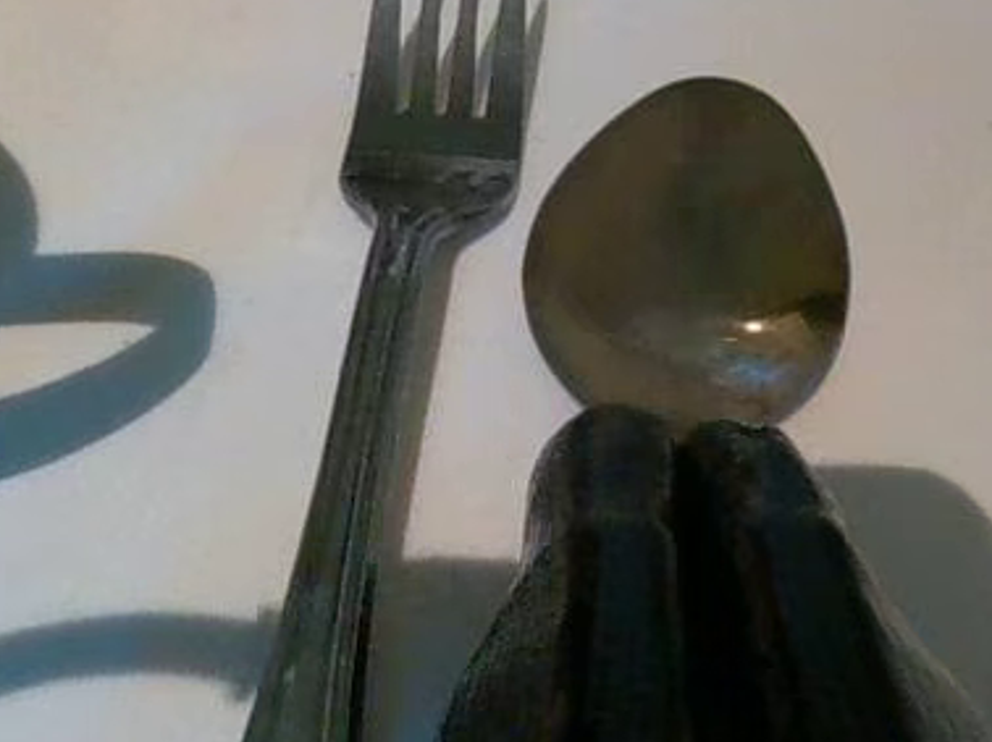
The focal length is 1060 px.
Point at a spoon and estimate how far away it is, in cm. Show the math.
Position in the image: (691, 247)
Endpoints: (526, 250), (848, 250)
Size in the image = 848 - 526 = 322 px
Physical size ≈ 4.2 cm
Distance = focal length × physical size / size in the image = 1060 × 4.2 / 322 = 13.8 cm
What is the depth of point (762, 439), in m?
0.101
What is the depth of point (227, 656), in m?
0.100
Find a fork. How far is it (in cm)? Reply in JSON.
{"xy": [394, 289], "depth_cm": 13.2}
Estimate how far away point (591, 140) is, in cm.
14.3
